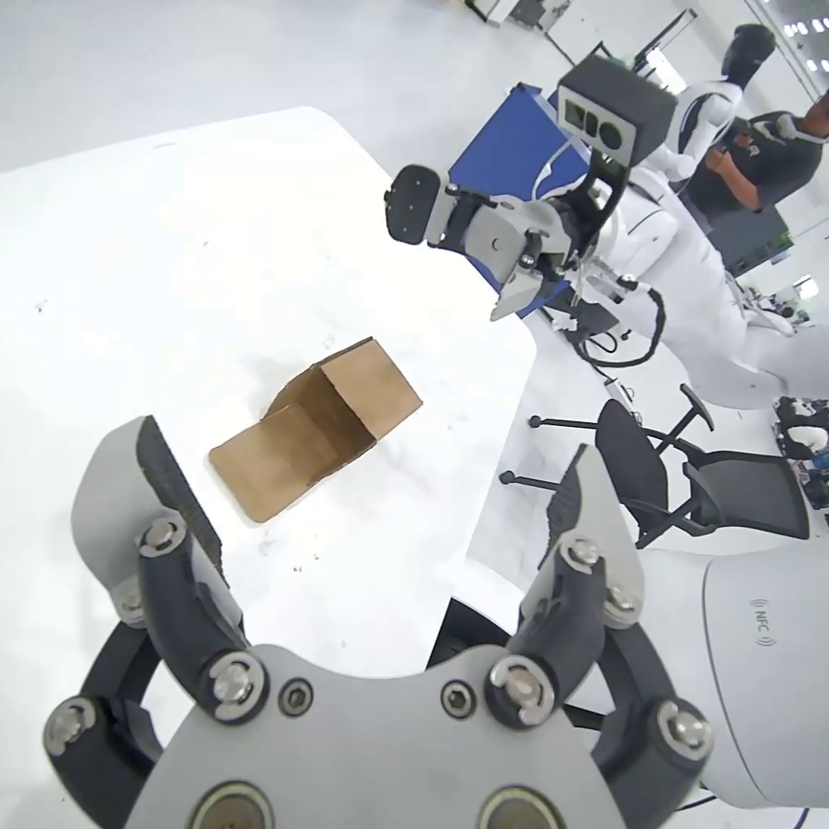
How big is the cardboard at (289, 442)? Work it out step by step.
Real size ≈ 18.7 cm
Opposite edges: (227, 486), (396, 368)
Size in the image = √((396 - 227)² + (486 - 368)²) = 206 px
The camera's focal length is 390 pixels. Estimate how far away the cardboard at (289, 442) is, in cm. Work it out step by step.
Distance = focal length × real size / size in the image = 390 × 18.7 / 206 = 35.4 cm
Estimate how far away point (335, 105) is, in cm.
213.2
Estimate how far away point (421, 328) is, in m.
0.562
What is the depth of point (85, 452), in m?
0.278
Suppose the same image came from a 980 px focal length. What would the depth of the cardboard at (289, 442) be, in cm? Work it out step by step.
Distance = focal length × real size / size in the image = 980 × 18.7 / 206 = 89.0 cm
